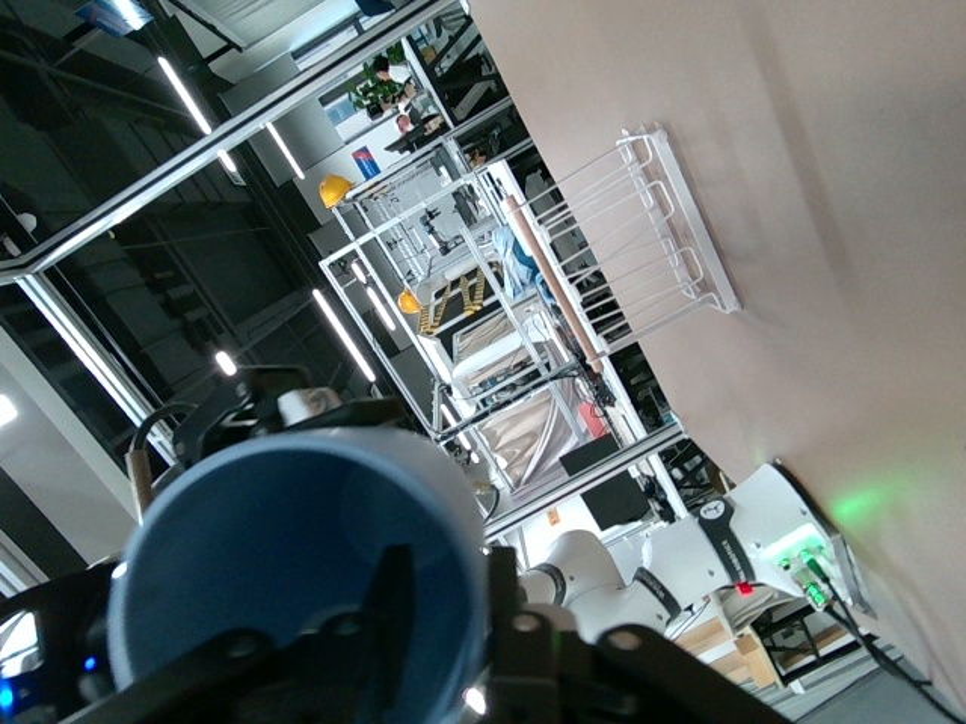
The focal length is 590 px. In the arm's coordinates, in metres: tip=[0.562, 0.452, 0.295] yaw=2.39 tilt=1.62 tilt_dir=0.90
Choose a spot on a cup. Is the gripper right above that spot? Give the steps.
Cup: pixel (287, 573)
Spot straight below the gripper: (448, 576)
Offset right in the image ~ -0.015 m
Offset up in the image ~ -0.019 m
Image right, in the arm's axes = (cos(yaw), sin(yaw)) = (cos(2.39), sin(2.39)) = (-0.731, 0.683)
Image up, in the arm's axes = (-sin(yaw), cos(yaw)) = (-0.683, -0.731)
Move = offset right * image right + offset up * image up = -0.015 * (-0.731, 0.683) + (-0.019) * (-0.683, -0.731) = (0.024, 0.004) m
New position = tip + move = (0.562, 0.452) + (0.024, 0.004) = (0.586, 0.456) m
Distance to move = sqrt(0.024**2 + 0.004**2) = 0.024 m
Lined up (within 0.02 m)? 0.024 >= 0.02, so no
